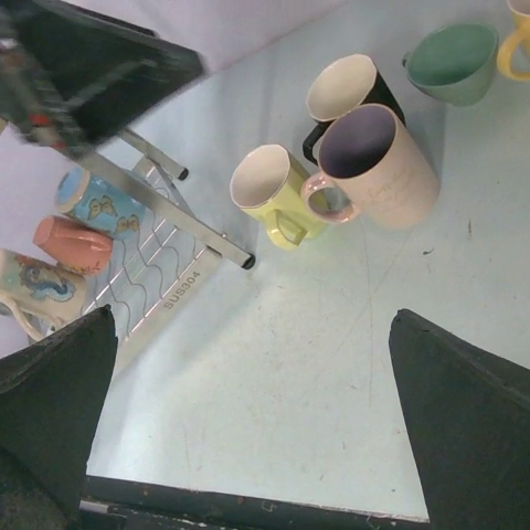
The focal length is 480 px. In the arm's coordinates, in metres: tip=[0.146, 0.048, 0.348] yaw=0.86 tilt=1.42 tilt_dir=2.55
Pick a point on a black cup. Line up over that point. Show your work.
Black cup: pixel (348, 85)
Going straight down, the gripper lands at: (509, 438)
Error right in the picture ≈ -0.061 m
Error up in the picture ≈ 0.363 m
Picture right, in the arm's axes = (cos(yaw), sin(yaw)) = (cos(0.86), sin(0.86)) = (0.652, 0.758)
Picture up, in the arm's axes = (-sin(yaw), cos(yaw)) = (-0.758, 0.652)
Move = error right × picture right + error up × picture up = -0.061 × (0.652, 0.758) + 0.363 × (-0.758, 0.652) = (-0.315, 0.190) m
New position = tip + move = (0.146, 0.048) + (-0.315, 0.190) = (-0.169, 0.238) m
Distance to move = √((-0.315)² + 0.190²) = 0.368 m
Lined up already (within 0.02 m)? 0.368 ≥ 0.02, so no
